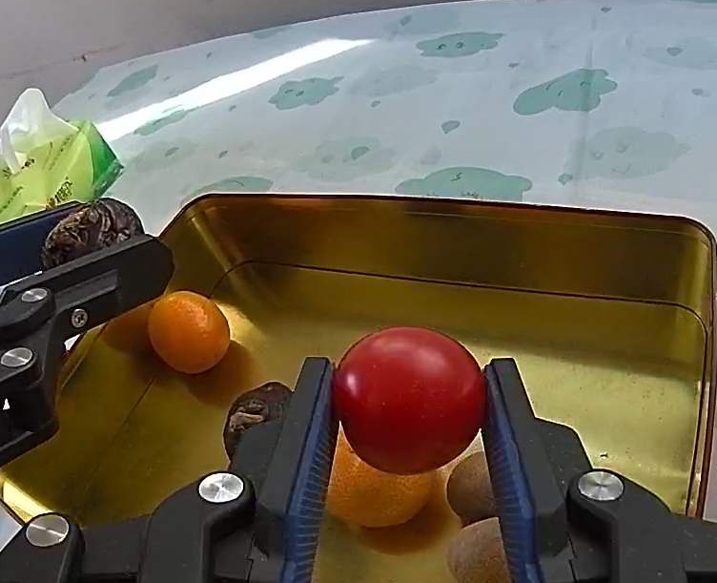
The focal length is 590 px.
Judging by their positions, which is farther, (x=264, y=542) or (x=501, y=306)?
(x=501, y=306)

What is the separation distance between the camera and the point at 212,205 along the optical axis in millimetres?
279

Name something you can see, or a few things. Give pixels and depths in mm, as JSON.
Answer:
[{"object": "red tomato", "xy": [408, 398], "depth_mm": 106}]

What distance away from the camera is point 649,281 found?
0.646ft

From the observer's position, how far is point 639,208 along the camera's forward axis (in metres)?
0.25

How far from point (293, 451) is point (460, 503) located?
9.7 cm

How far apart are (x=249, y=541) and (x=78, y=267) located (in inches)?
3.84

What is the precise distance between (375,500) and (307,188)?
0.708 feet

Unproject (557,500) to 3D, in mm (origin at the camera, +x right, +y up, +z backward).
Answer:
(28, -30, -77)

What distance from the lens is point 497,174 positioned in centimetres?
29.9

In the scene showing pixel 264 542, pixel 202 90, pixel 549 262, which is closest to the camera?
pixel 264 542

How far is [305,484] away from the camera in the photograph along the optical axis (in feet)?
0.28

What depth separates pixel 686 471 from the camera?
16.4cm

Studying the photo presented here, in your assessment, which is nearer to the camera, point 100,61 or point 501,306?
point 501,306

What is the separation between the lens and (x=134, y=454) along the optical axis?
248 mm

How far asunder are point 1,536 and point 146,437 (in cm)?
10.2

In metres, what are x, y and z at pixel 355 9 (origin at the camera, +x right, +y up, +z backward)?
(-0.009, 0.340, -0.653)

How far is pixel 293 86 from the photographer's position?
0.45 metres
